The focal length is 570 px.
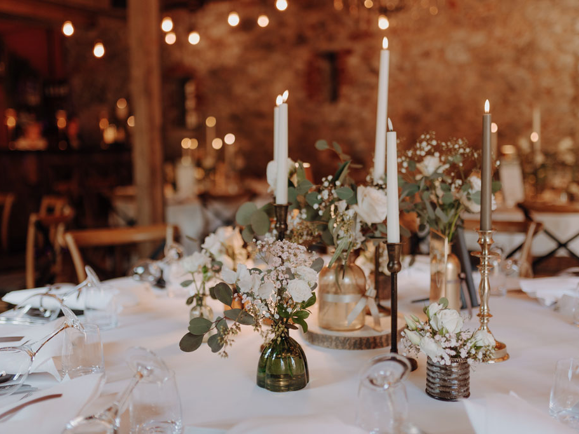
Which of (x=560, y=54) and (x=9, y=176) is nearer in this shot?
(x=560, y=54)

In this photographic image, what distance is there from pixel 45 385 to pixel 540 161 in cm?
462

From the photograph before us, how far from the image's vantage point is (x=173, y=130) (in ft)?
24.2

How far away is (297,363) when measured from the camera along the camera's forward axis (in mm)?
1017

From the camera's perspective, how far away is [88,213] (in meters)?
5.84

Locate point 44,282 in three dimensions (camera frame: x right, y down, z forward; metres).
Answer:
(-1.51, 0.40, 3.47)

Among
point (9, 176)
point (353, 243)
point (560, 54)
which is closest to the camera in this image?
point (353, 243)

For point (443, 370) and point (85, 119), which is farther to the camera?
point (85, 119)

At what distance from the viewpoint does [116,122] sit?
26.4ft

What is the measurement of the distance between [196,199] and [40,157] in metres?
2.69

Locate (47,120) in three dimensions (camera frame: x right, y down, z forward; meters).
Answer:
(-3.82, -1.53, 8.91)

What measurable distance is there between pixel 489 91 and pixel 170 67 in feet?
13.2

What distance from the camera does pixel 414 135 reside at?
6122mm

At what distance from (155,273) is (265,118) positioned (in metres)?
5.42

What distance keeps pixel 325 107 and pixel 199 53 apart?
1868 millimetres

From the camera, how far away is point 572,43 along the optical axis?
527 cm

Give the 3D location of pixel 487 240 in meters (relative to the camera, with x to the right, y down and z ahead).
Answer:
(0.38, 0.05, 1.09)

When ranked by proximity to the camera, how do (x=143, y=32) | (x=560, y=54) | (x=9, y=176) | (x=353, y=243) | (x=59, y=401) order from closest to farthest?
(x=59, y=401), (x=353, y=243), (x=143, y=32), (x=560, y=54), (x=9, y=176)

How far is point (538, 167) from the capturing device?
14.8 feet

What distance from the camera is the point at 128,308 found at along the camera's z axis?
5.23ft

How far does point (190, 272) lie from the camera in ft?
4.41

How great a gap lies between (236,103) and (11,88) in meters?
4.22
